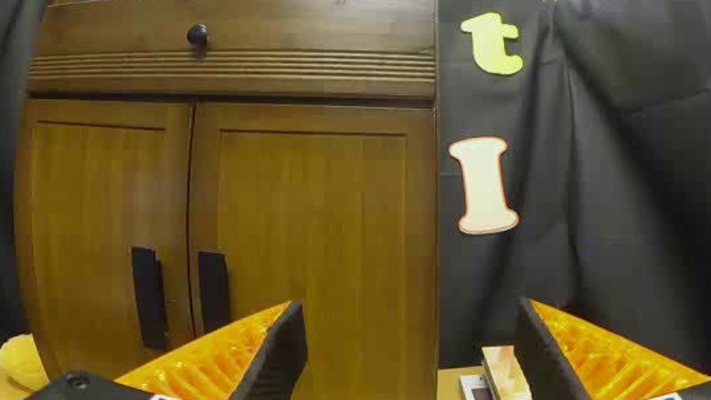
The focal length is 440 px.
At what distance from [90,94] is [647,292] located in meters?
1.179

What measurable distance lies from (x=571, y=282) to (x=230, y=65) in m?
1.150

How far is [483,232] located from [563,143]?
16.03 inches

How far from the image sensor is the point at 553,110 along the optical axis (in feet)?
4.046

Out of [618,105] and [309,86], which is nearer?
[309,86]

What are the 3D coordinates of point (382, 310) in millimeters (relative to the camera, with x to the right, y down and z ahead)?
(27, 140, 460)

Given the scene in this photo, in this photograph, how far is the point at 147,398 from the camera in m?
0.082

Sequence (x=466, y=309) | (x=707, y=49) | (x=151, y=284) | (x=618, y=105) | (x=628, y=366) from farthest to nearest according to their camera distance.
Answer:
1. (x=466, y=309)
2. (x=618, y=105)
3. (x=707, y=49)
4. (x=151, y=284)
5. (x=628, y=366)

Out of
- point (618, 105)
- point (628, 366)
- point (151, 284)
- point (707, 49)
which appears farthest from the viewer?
point (618, 105)

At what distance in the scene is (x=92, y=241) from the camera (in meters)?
0.453

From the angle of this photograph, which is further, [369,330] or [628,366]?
[369,330]

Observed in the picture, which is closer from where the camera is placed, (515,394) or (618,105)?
(515,394)

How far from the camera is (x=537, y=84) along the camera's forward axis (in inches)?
49.93

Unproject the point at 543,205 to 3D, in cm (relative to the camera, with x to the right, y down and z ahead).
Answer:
(56.7, 3.6, 121.4)

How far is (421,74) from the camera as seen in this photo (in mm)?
453

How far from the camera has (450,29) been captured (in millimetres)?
1312

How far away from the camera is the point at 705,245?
67.2 cm

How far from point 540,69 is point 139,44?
1.253 meters

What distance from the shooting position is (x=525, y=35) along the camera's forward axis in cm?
131.6

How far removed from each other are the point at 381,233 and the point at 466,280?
0.851 m

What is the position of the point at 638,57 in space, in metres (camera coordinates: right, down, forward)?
(0.707, -0.381, 0.838)

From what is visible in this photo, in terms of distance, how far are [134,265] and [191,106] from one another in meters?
0.212

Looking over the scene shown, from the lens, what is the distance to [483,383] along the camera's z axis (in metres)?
0.822
